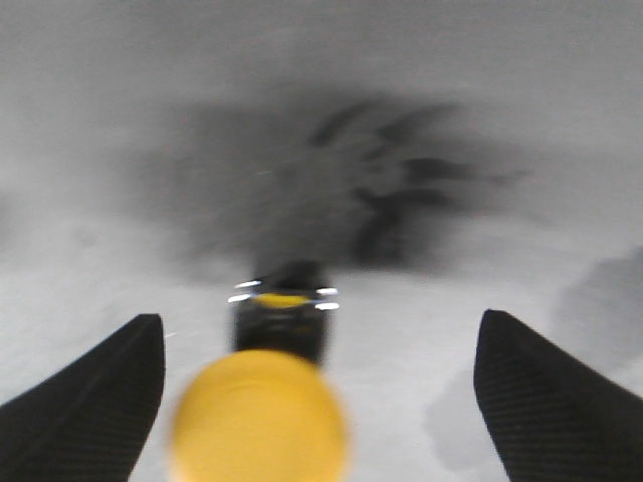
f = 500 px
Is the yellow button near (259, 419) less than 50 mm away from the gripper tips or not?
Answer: Yes.
